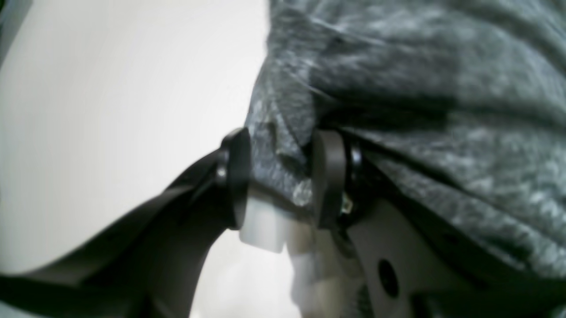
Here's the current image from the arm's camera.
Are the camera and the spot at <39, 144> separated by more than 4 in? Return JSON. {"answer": true}
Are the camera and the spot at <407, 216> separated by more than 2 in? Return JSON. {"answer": true}
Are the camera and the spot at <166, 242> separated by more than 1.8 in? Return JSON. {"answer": true}
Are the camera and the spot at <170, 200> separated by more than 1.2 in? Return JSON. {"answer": true}
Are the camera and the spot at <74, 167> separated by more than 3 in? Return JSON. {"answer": true}
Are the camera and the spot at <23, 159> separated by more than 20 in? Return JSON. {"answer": false}
